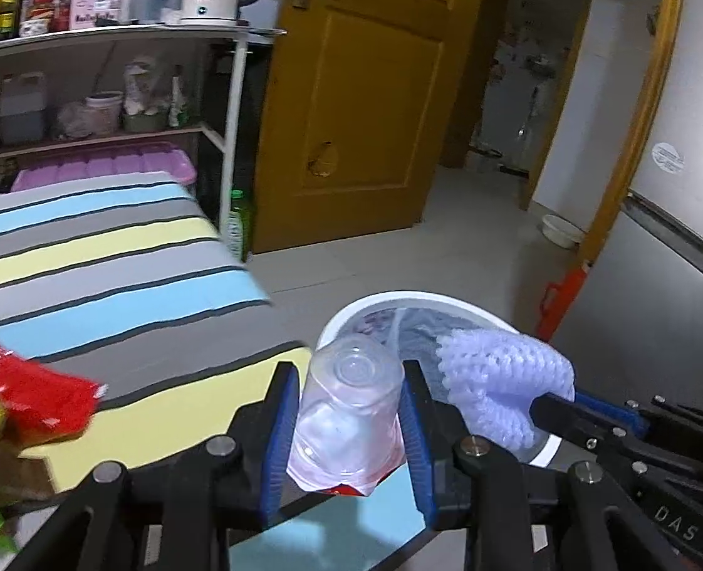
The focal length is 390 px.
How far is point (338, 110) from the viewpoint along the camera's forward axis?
112.8 cm

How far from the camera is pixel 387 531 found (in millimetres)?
167

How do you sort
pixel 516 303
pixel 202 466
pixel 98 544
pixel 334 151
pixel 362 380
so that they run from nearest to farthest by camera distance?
pixel 98 544
pixel 202 466
pixel 362 380
pixel 334 151
pixel 516 303

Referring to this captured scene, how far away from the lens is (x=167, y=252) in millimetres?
320

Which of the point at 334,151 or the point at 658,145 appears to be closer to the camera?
the point at 658,145

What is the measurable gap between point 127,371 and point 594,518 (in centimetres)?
24.5

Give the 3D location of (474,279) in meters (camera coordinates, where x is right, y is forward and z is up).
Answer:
(0.484, 1.466, 0.022)

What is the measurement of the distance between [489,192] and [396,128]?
1.45 metres

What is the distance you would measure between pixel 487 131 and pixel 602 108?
1.24 m

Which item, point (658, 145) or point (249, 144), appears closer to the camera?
point (658, 145)

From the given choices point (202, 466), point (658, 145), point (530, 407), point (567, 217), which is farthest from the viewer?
point (567, 217)

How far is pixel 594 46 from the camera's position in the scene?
1614 millimetres

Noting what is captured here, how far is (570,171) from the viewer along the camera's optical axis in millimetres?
2054

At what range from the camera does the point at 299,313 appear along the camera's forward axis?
1086 millimetres

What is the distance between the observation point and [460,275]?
1462mm

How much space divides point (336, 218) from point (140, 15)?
96.2 centimetres

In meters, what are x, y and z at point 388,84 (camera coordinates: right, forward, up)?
(0.126, 1.171, 0.676)

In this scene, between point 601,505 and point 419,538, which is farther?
point 419,538

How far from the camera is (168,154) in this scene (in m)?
1.03

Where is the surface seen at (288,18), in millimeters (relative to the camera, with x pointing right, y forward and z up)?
(-167, 846, 715)

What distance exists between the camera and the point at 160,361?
224 mm

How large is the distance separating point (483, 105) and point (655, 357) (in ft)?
9.02

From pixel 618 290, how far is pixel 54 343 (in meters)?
0.74
